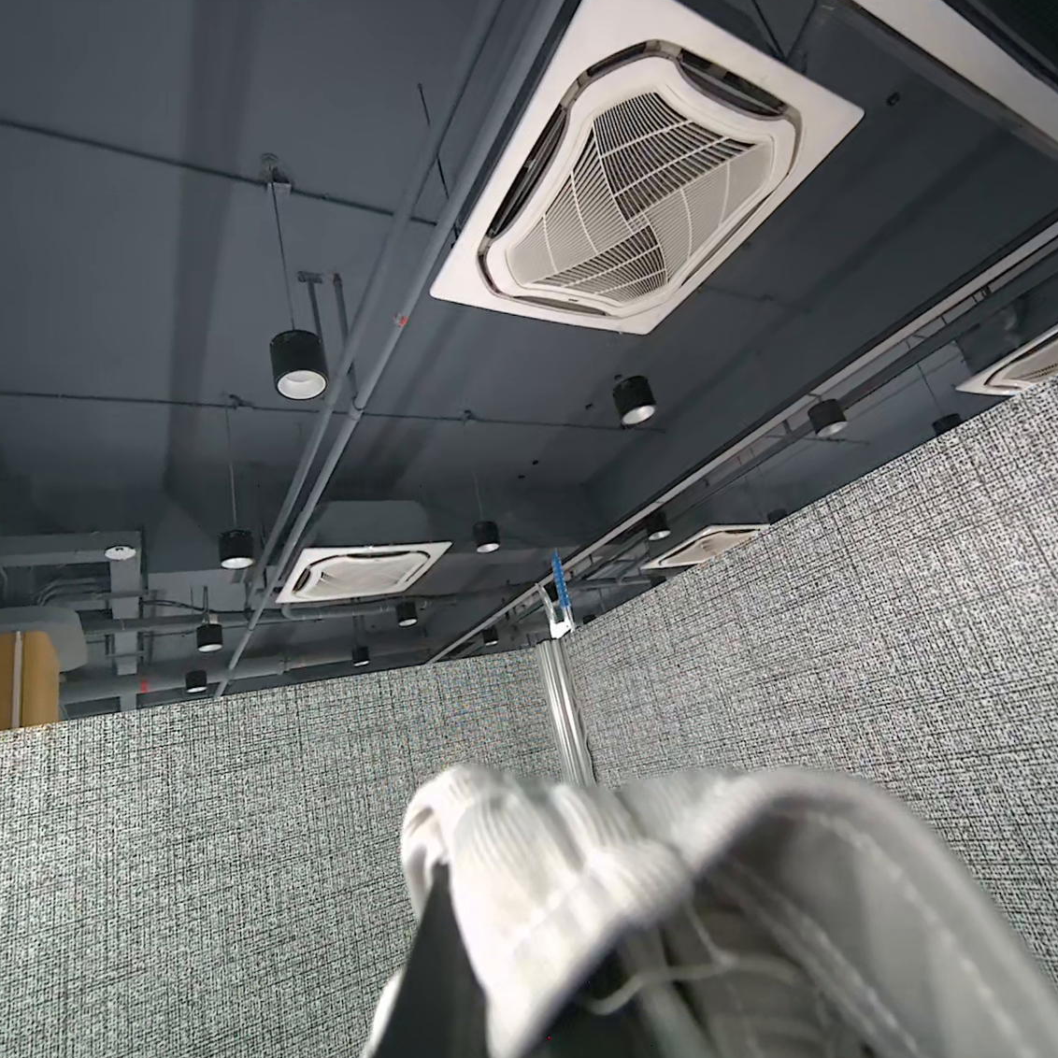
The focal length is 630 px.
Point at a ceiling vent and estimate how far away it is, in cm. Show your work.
Position in the image: (671, 133)
Endpoints: (565, 323), (733, 37)
Size in the image = √((733 − 565)² + (323 − 37)²) = 332 px
Actual size ≈ 92.7 cm
Depth = focal length × actual size / size in the image = 630 × 92.7 / 332 = 175.9 cm
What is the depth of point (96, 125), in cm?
225.1
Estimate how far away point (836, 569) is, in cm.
67.8
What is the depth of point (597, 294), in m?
2.183
